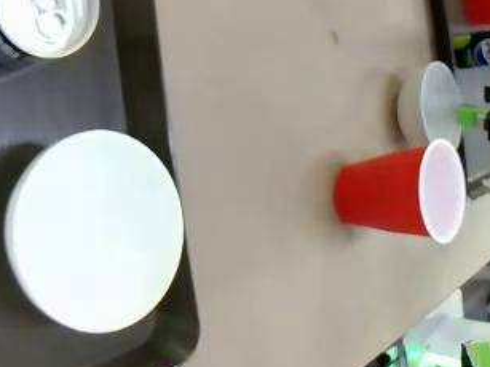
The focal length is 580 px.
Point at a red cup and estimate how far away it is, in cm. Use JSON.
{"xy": [412, 190], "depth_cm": 52.5}
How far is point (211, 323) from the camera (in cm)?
46.5
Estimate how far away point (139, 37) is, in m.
0.40
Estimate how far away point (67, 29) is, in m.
0.24
